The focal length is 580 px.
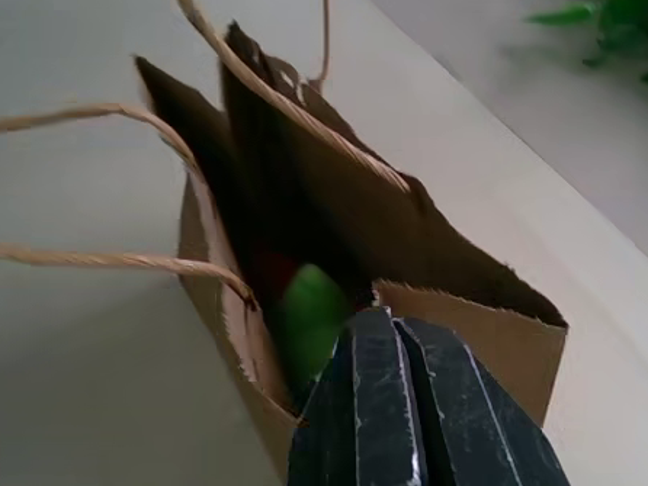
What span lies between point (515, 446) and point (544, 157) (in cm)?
35.8

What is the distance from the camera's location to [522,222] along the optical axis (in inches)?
12.99

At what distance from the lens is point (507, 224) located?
0.33 m

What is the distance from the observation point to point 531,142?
1.294ft

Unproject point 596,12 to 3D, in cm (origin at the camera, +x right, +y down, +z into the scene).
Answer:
(24.2, -20.6, 50.4)

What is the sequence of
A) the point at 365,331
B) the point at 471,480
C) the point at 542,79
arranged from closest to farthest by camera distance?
the point at 471,480
the point at 365,331
the point at 542,79

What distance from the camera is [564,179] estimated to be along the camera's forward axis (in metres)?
0.37

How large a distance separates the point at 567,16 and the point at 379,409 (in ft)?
1.63

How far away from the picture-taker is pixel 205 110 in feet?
0.68

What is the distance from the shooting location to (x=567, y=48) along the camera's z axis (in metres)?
0.47

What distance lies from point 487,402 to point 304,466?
0.075 ft

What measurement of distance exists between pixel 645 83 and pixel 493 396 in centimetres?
45.0

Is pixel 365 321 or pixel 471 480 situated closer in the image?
pixel 471 480

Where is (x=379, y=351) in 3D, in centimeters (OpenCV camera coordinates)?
(0.7, 1.4, 7.3)

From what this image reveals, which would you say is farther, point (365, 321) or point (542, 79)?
point (542, 79)

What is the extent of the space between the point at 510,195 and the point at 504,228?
29 millimetres

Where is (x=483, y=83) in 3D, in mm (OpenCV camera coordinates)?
(121, -122, 437)

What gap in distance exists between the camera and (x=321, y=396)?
0.232 ft

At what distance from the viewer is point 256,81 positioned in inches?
6.51

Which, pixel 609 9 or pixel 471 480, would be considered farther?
pixel 609 9

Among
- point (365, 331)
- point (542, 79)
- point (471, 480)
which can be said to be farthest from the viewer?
point (542, 79)

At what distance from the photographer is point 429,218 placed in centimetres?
15.8
